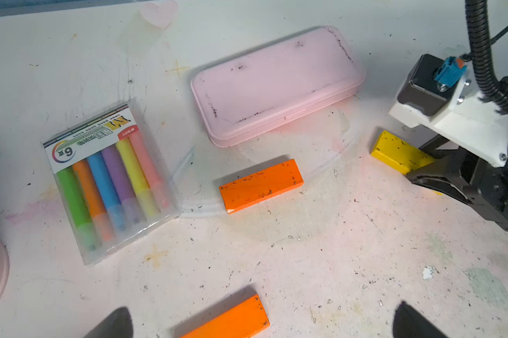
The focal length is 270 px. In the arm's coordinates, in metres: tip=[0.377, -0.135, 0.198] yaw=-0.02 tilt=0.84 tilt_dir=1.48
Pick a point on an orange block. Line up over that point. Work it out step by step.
Orange block: pixel (261, 185)
Going straight down, the gripper lands at: (249, 282)
Gap right in the picture ≈ 0.011 m
Gap up in the picture ≈ 0.090 m
Picture right, in the arm's axes = (cos(yaw), sin(yaw)) = (cos(-0.02), sin(-0.02)) = (1.000, -0.020)
Picture up, in the arm's axes = (-sin(yaw), cos(yaw)) = (0.020, 1.000)
Move = gap right × picture right + gap up × picture up = 0.011 × (1.000, -0.020) + 0.090 × (0.020, 1.000) = (0.013, 0.090) m
New position = tip + move = (0.377, -0.135) + (0.013, 0.090) = (0.390, -0.045) m
Distance to move = √(0.013² + 0.090²) = 0.091 m
Lined up before moving (within 0.02 m)? 0.091 ≥ 0.02, so no
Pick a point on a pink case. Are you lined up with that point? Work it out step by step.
Pink case: pixel (277, 83)
Going straight down, the gripper lands at: (249, 282)
Gap right in the picture ≈ 0.029 m
Gap up in the picture ≈ 0.200 m
Picture right, in the arm's axes = (cos(yaw), sin(yaw)) = (cos(-0.02), sin(-0.02)) = (1.000, -0.020)
Picture up, in the arm's axes = (-sin(yaw), cos(yaw)) = (0.020, 1.000)
Move = gap right × picture right + gap up × picture up = 0.029 × (1.000, -0.020) + 0.200 × (0.020, 1.000) = (0.033, 0.199) m
New position = tip + move = (0.377, -0.135) + (0.033, 0.199) = (0.410, 0.064) m
Distance to move = √(0.033² + 0.199²) = 0.202 m
Lined up (within 0.02 m)? 0.202 ≥ 0.02, so no
